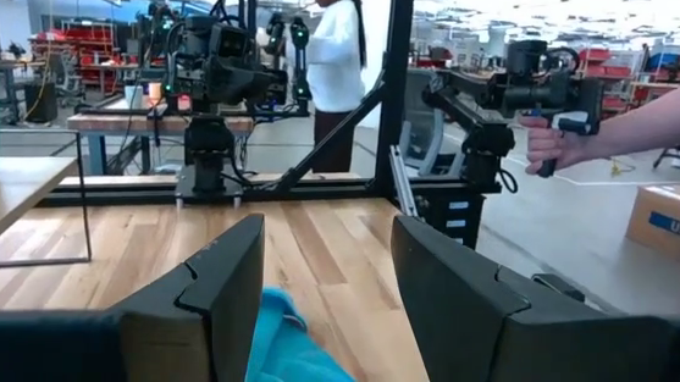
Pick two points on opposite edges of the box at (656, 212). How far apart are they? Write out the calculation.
Real size ~ 40.2 cm
Opposite edges: (656, 187), (656, 249)
Size in pixels = 249 - 187 = 62 px
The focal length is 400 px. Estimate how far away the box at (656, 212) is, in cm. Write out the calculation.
Distance = focal length * real size / size in pixels = 400 * 40.2 / 62 = 259.4 cm
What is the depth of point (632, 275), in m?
2.208
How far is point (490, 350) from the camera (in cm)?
6.1
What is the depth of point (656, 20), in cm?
437.4
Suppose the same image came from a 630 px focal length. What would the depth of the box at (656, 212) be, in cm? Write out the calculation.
Distance = focal length * real size / size in pixels = 630 * 40.2 / 62 = 408.5 cm
